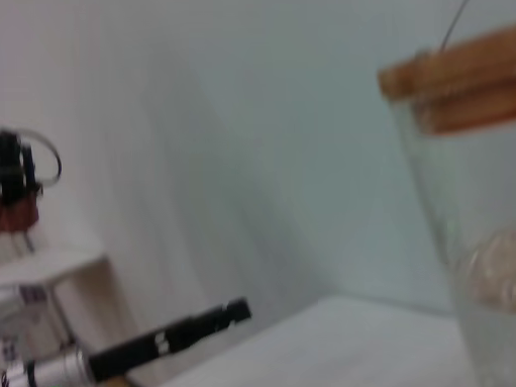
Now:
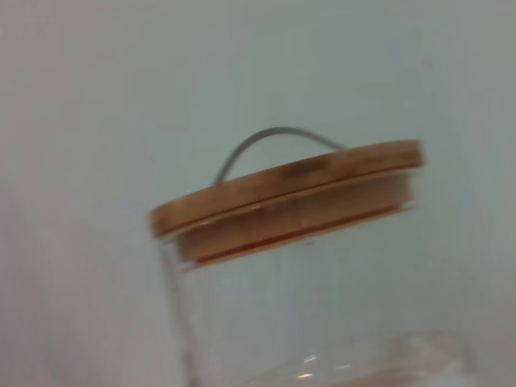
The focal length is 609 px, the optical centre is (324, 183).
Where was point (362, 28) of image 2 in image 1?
out of view
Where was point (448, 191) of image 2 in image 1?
out of view
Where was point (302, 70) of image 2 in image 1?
out of view
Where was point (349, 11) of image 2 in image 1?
out of view
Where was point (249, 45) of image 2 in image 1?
out of view
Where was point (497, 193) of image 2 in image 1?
out of view
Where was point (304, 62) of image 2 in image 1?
out of view
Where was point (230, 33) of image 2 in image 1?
out of view
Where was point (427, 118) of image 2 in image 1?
out of view
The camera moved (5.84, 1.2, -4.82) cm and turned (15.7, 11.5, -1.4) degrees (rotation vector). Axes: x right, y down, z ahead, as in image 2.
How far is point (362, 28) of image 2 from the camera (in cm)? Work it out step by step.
Match in image 1: out of view, so can't triangulate
Depth by eye ≈ 36.8 cm
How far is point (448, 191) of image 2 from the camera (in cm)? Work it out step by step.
Match in image 1: out of view, so can't triangulate
Depth by eye ≈ 34.5 cm
